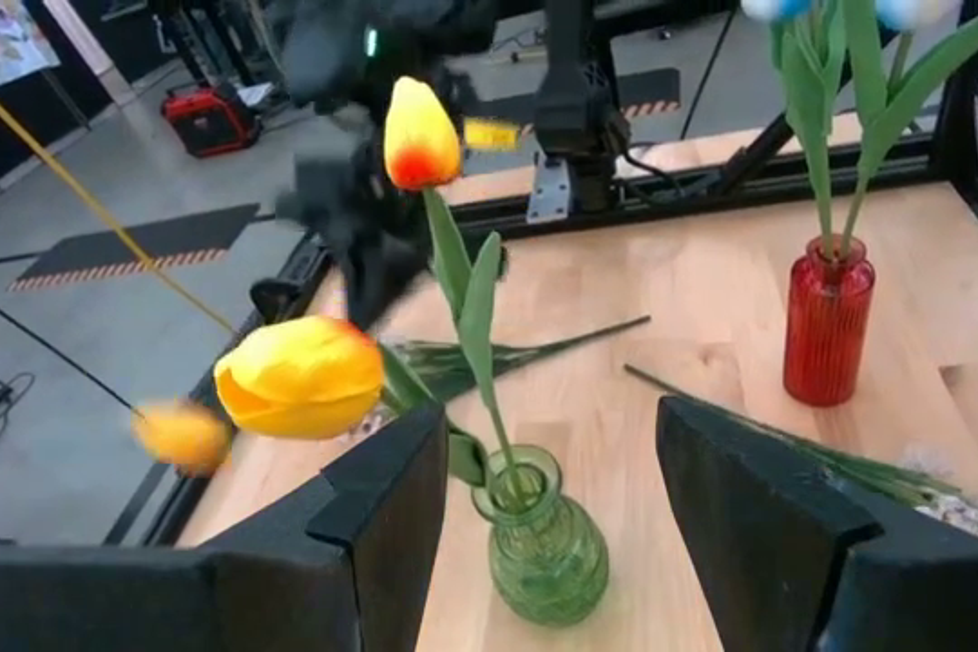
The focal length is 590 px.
- Which side of the green vase at column 547, row 542 is the red vase at column 832, row 283 not on, left or right?
- left
- When passing the red vase at column 832, row 283 over to the green vase at column 547, row 542, does the object travel leftward in the photo?
- yes
- If y grows downward from the top of the photo, does the green vase at column 547, row 542 have a smaller y than the red vase at column 832, row 283?
- no
